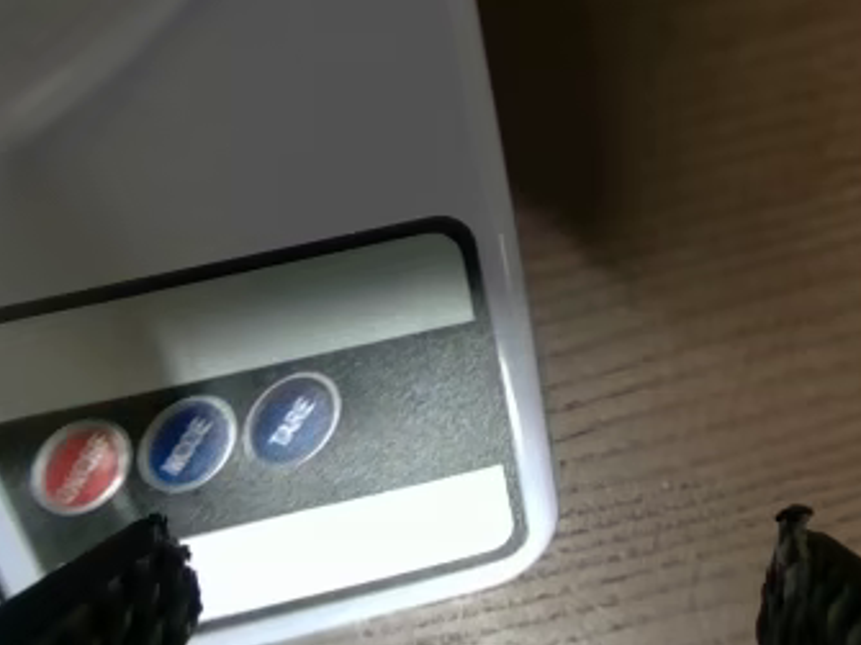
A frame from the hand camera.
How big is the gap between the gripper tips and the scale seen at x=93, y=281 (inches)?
about 2.3 inches

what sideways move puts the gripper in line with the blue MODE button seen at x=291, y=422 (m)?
left by 0.025 metres

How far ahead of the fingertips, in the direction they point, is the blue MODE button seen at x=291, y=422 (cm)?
about 2.2 centimetres

